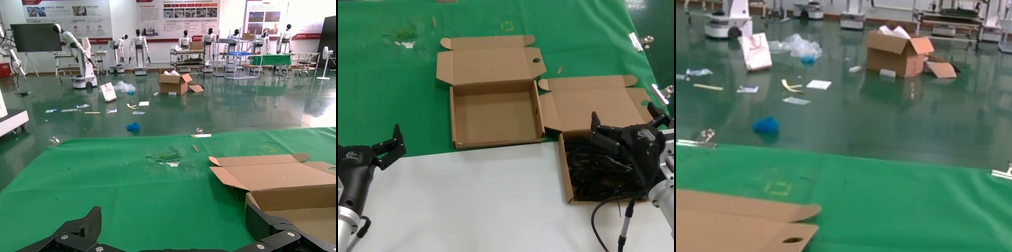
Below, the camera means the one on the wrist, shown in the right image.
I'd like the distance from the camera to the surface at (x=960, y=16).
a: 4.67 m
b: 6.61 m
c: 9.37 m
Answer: b: 6.61 m
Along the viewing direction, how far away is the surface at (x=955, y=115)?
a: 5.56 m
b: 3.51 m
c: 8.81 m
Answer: b: 3.51 m
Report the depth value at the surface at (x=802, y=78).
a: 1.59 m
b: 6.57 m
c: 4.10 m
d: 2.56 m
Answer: c: 4.10 m
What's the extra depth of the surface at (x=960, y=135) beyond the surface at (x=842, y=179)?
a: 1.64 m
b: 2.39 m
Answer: b: 2.39 m
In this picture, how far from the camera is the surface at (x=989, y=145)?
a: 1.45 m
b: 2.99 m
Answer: b: 2.99 m
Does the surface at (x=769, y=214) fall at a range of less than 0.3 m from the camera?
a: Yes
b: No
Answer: b: No
